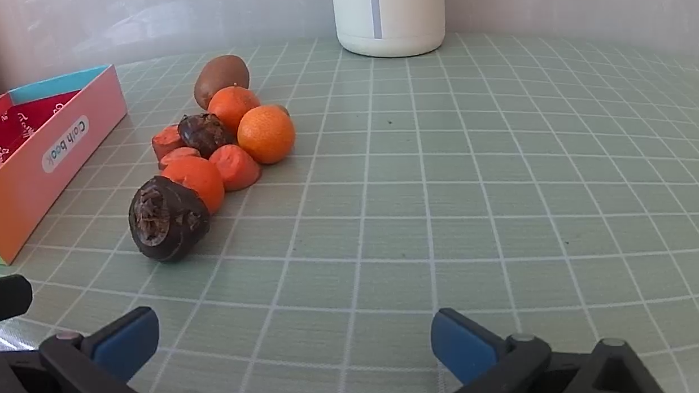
How far should the jaws open to grab the dark round fruit at (169, 217)? In centimetres, please.
Answer:
4.1 cm
The orange fruit at (266, 133) — depth? In centimetres, please.
Answer:
26.3 cm
Find the true width of the orange fruit at (266, 133). In centimetres, please.
Answer:
3.8 cm
I need the actual distance from the dark round fruit at (169, 217) to the orange fruit at (266, 133), not the on-screen one. In centimetres, please.
Answer:
9.2 cm
Distance of the dark round fruit at (169, 217) from the lens? In centimetres, please.
Answer:
20.2 cm
